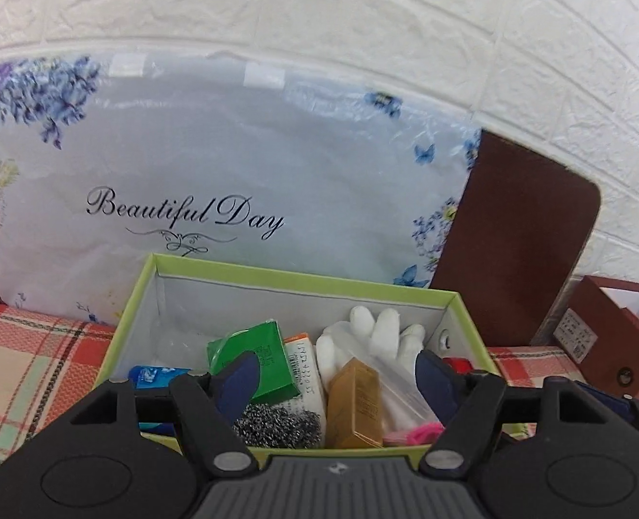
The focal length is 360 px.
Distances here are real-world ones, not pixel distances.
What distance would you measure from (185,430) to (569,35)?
423mm

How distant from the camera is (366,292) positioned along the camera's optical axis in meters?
0.31

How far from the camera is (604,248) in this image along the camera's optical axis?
0.40 metres

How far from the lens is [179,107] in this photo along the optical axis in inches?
9.14

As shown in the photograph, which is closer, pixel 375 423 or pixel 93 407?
pixel 93 407

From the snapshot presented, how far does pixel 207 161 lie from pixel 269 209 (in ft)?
0.21

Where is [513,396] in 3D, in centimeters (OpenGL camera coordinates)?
(5.3, -3.8, -8.4)

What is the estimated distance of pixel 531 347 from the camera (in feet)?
1.37

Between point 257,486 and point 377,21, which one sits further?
point 377,21

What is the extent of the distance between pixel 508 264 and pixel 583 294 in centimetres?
16.9

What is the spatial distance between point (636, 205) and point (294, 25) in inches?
19.90

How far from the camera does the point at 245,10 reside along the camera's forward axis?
0.22 metres

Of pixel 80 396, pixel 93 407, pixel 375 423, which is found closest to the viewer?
pixel 93 407

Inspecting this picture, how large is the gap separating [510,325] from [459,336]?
15.8 centimetres

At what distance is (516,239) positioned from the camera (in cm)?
33.6

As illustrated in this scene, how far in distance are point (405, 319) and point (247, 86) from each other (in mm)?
245

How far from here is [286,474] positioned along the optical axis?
0.06 metres

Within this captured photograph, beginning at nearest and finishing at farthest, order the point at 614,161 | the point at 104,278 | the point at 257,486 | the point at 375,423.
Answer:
the point at 257,486, the point at 375,423, the point at 104,278, the point at 614,161

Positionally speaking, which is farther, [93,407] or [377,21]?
[377,21]

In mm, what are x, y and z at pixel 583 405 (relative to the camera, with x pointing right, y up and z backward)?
(68, -38, -69)

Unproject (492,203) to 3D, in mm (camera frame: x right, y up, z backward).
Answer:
(164, 55, -311)

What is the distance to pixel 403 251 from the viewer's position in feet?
1.06

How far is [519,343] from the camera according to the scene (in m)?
0.42
